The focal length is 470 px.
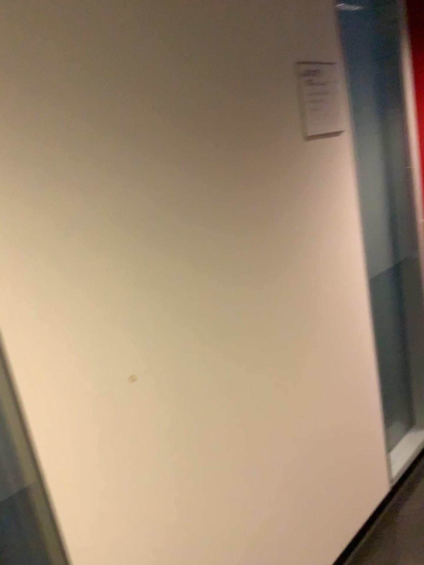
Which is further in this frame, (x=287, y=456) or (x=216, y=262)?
(x=287, y=456)

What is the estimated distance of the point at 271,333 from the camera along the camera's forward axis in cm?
132

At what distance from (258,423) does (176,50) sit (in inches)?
38.0

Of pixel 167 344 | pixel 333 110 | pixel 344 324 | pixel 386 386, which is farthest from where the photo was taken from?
pixel 386 386

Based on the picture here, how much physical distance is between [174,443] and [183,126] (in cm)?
73

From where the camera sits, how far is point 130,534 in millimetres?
1018

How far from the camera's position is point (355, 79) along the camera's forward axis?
5.28 feet

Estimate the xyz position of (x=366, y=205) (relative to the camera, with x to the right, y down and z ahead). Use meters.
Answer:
(0.59, -0.27, 1.79)

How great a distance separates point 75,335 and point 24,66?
0.50 meters

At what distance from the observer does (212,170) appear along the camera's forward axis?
1.14m

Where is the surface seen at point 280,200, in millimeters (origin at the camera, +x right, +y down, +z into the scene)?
(196, -213, 1323)

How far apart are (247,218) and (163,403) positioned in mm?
514

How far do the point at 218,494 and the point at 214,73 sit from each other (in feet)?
3.44

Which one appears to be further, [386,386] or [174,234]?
[386,386]

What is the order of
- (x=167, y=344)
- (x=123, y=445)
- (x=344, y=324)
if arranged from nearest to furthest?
(x=123, y=445) < (x=167, y=344) < (x=344, y=324)

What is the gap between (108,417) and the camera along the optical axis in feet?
3.18

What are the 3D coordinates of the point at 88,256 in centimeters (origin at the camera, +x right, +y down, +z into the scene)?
(-24, -4, 92)

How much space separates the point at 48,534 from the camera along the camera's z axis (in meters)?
1.27

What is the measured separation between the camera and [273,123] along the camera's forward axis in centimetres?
129

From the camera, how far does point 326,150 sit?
1.47m

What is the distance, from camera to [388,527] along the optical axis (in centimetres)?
182

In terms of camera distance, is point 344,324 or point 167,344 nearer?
point 167,344

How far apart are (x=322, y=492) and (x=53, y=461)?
0.99 m
